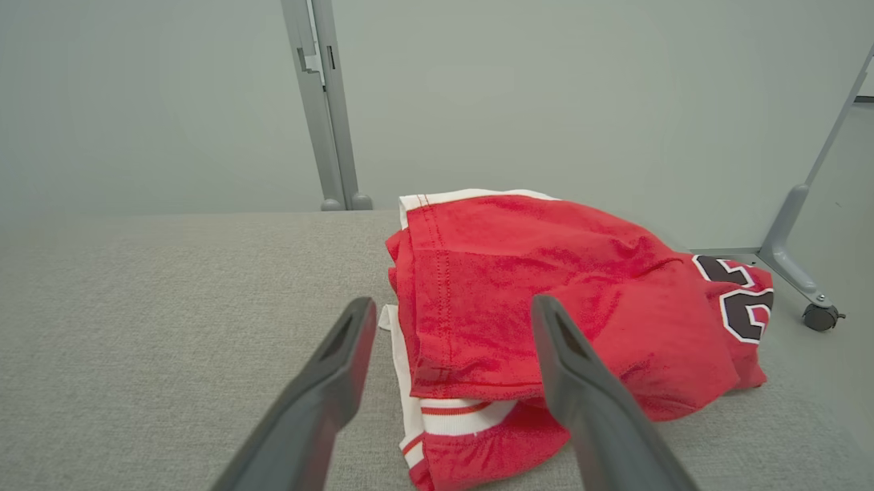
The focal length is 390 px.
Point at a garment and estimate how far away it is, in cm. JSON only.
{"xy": [669, 308], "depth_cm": 19.9}
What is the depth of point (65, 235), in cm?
42.3
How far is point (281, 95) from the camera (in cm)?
64.6
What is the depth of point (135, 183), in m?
0.721
